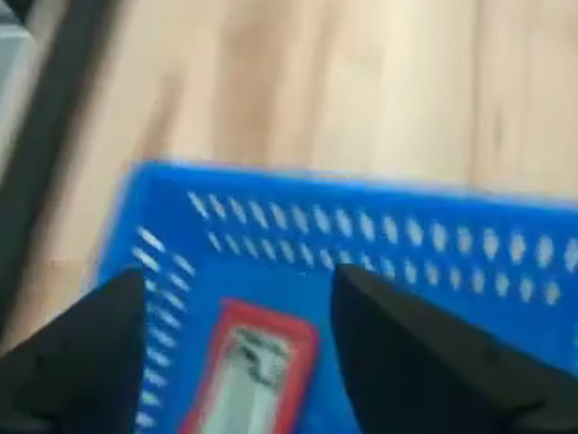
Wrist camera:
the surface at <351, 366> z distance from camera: 9.9 centimetres.
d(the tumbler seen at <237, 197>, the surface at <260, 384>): No tumbler visible.
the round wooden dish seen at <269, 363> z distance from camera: No round wooden dish in view.
